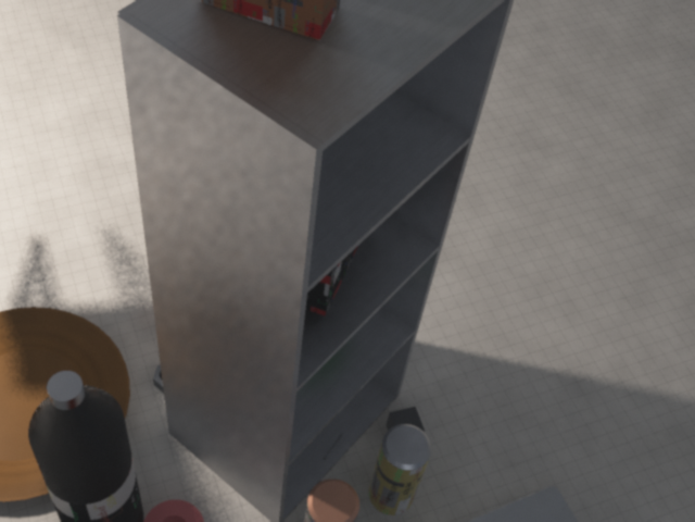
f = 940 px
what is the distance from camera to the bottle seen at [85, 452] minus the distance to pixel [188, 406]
-17.9 cm.
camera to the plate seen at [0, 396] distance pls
112.9 cm.
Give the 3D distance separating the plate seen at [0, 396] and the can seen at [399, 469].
49.7 cm.
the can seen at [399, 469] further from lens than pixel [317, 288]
Yes.
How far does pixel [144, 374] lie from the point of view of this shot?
117.0 cm.
